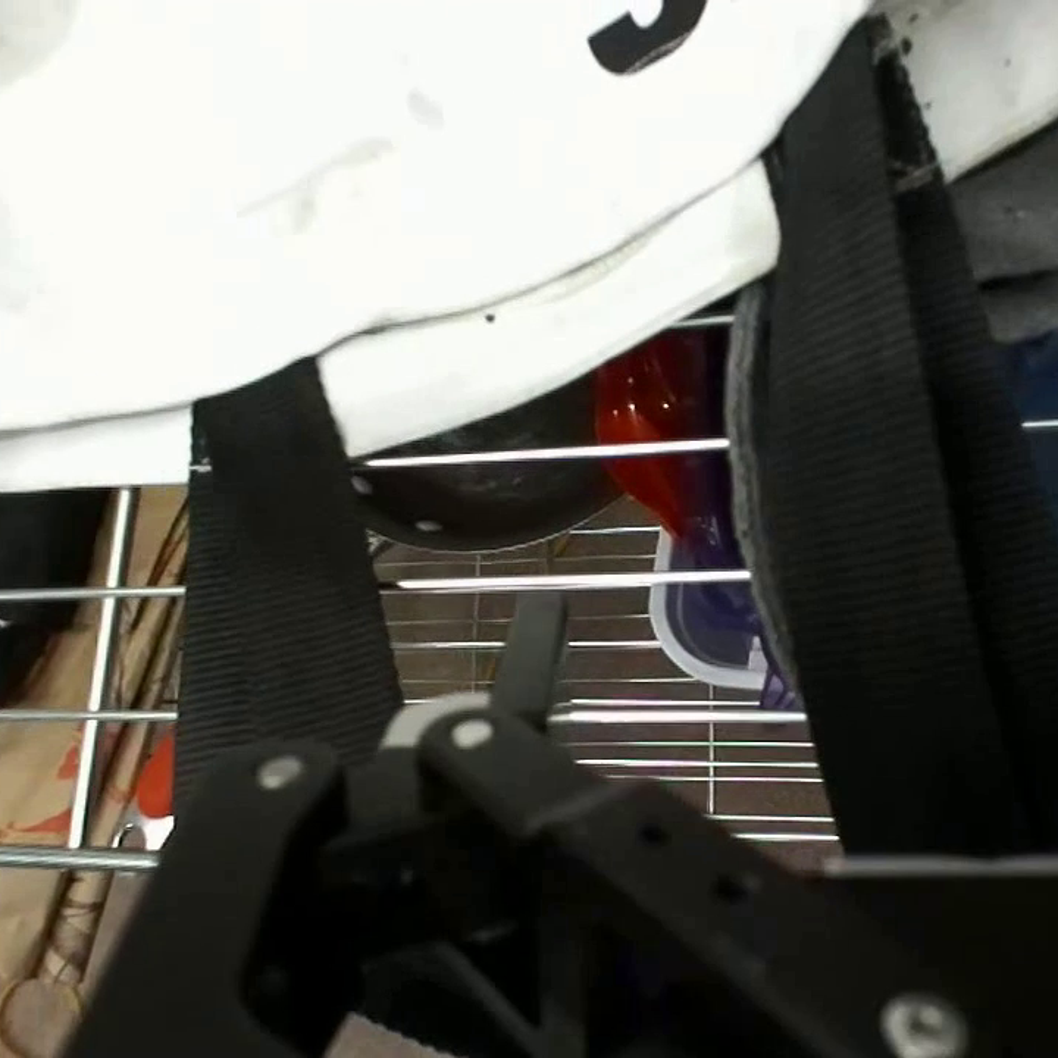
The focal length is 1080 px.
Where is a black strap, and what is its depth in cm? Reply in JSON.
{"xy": [911, 534], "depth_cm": 17.0}
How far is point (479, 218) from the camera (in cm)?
25.2
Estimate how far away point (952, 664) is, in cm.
16.8
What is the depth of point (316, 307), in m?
0.26
